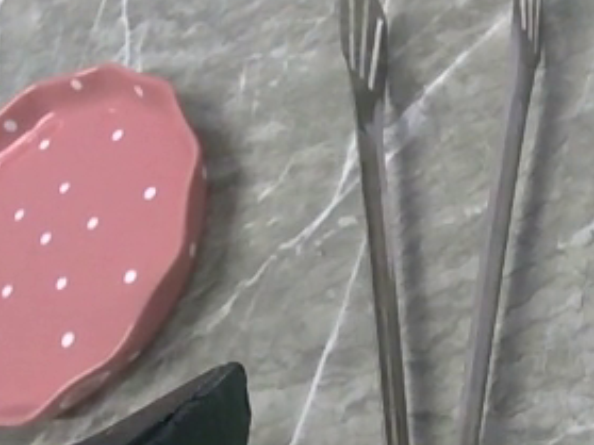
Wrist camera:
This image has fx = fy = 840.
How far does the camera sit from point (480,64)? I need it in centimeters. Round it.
37 cm.
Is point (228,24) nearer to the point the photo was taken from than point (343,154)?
No.
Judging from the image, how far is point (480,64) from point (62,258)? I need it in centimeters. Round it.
22 cm.
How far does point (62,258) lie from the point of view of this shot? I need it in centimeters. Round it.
44 cm.
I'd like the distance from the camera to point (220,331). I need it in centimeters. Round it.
38 cm.
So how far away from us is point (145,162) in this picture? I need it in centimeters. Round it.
44 cm.
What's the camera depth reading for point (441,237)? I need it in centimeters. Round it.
34 cm.
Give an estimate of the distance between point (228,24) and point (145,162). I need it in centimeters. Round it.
9 cm.
